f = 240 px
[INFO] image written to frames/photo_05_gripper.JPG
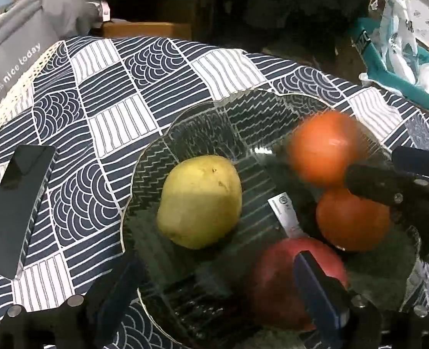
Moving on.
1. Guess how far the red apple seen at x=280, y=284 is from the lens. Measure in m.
0.131
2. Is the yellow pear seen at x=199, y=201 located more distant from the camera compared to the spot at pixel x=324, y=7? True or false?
false
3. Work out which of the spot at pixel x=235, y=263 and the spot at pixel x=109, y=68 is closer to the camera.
spot at pixel x=235, y=263
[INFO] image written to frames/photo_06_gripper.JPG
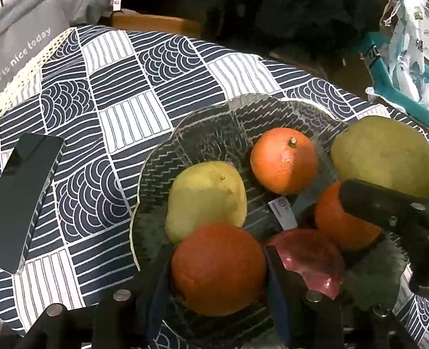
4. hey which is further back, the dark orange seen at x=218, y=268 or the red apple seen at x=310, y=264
red apple
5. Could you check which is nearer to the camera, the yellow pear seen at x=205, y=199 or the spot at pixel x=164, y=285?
spot at pixel x=164, y=285
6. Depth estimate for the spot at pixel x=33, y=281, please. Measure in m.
0.156
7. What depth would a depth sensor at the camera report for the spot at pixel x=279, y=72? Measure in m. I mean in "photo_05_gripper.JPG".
0.278
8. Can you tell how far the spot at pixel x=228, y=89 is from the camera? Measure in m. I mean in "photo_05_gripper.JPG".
0.265
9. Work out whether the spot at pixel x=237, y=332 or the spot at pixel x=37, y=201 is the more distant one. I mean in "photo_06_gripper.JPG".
spot at pixel x=37, y=201
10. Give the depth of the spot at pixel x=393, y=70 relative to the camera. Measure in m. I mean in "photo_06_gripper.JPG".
0.418
